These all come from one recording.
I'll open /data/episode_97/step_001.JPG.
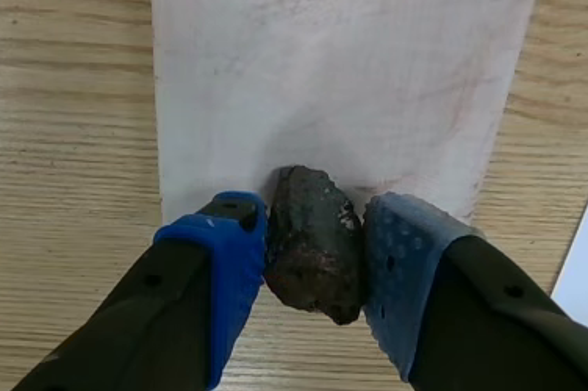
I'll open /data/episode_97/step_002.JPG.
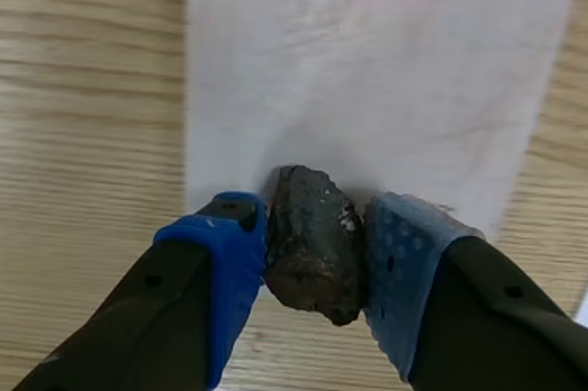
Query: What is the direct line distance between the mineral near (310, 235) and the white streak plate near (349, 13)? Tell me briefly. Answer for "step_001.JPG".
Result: Somewhere around 44 mm.
